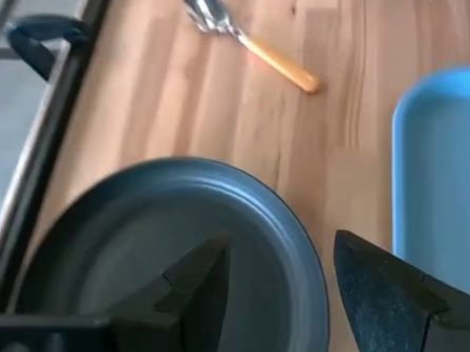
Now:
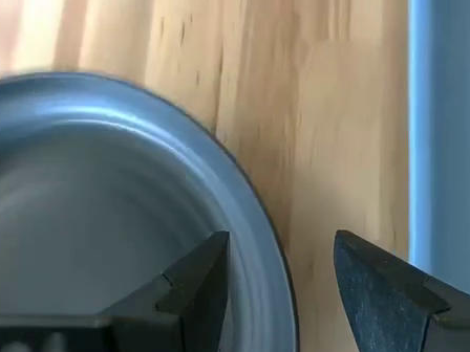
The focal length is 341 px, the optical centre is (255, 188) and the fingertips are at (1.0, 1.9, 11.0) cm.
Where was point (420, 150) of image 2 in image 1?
[399, 215]
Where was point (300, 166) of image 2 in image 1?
[328, 221]
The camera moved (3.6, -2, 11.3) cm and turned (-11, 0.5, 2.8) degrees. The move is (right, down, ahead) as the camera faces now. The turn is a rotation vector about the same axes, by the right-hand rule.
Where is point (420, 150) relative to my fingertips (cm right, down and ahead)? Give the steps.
Match in image 1: (399, 215)
Lens distortion: small
Corrected for the turn = (399, 215) rotated by (11, -0.5, -2.8) degrees = (396, 142)
Shift in x = 396 - 420 = -24 px
Pixels from centre = 396 - 255 = 141 px
Depth = (focal length × move right - pixels from centre × move ahead) / shift = (341 × 3.6 - 141 × 11.3) / (-24) = (1227.6 - 1593.3) / (-24) = -365.7 / (-24) = 15.2 cm
Right of the camera = (x - centre x) × depth / focal length = (420 - 255) × 15.2 / 341 = 7.4 cm
Down from the camera = (y - centre y) × depth / focal length = (150 - 188) × 15.2 / 341 = -1.7 cm
Offset = (right, down, depth) - fingertips = (7.4, -1.7, 15.2) - (1.0, 1.9, 11.0) = (6.4, -3.6, 4.2) cm
Would closing now pinch that exact spot? no
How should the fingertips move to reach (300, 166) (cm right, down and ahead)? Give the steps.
Match in image 1: (328, 221)
Lens distortion: small
Corrected for the turn = (328, 221) rotated by (11, -0.5, -2.8) degrees = (325, 152)
Shift in x = 325 - 300 = 25 px
Pixels from centre = 325 - 255 = 70 px
Depth = (focal length × move right - pixels from centre × move ahead) / shift = (341 × 3.6 - 70 × 11.3) / 25 = (1227.6 - 791) / 25 = 436.6 / 25 = 17.5 cm
Right of the camera = (x - centre x) × depth / focal length = (300 - 255) × 17.5 / 341 = 2.3 cm
Down from the camera = (y - centre y) × depth / focal length = (166 - 188) × 17.5 / 341 = -1.1 cm
Offset = (right, down, depth) - fingertips = (2.3, -1.1, 17.5) - (1.0, 1.9, 11.0) = (1.3, -3.0, 6.5) cm
Would closing now pinch that exact spot? no
